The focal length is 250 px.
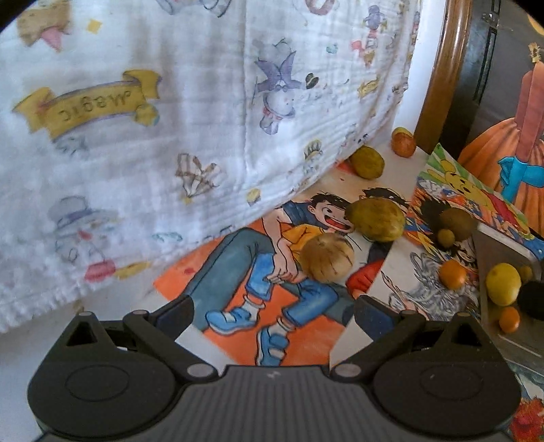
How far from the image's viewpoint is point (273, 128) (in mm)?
180

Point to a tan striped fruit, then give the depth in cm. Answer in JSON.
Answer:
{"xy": [327, 258], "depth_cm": 21.1}

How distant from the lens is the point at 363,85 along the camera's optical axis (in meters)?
0.254

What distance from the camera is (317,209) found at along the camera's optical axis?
0.321m

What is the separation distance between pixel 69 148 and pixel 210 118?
8.3 centimetres

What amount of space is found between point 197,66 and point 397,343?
154 mm

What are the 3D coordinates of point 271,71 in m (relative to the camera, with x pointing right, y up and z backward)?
(-0.001, 0.112, -0.145)

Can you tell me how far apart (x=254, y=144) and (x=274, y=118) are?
0.026 metres

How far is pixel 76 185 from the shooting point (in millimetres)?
93

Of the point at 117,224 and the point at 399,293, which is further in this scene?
the point at 399,293

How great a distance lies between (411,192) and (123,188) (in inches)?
17.89

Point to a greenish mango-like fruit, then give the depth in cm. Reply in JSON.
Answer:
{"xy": [376, 220], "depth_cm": 26.7}

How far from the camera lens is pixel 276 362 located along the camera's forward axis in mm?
170

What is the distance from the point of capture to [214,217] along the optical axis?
7.39 inches

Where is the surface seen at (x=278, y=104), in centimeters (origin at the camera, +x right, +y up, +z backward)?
(0.3, 9.7, -17.0)

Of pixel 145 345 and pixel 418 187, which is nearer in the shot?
pixel 145 345

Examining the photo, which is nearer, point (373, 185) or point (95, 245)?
point (95, 245)

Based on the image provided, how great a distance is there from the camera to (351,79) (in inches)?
8.84

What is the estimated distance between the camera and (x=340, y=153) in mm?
320
